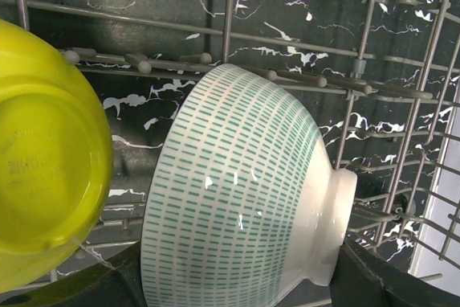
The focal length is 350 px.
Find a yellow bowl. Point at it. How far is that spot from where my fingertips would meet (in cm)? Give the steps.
Where the fingertips would meet: pixel (247, 237), depth ≈ 14.9 cm
Yellow bowl: pixel (18, 137), depth ≈ 11.2 cm
Ahead = object depth - fingertip depth = 11.2 - 14.9 = -3.7 cm
Right of the fingertips ≈ -7.3 cm
Down from the fingertips ≈ -3.7 cm
Straight-line distance = √(ahead² + right² + down²) = √((-3.7)² + (-7.3)² + (-3.7)²) = 9.0 cm
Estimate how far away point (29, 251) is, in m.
0.12
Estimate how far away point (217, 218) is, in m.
0.11
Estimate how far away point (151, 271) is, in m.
0.11
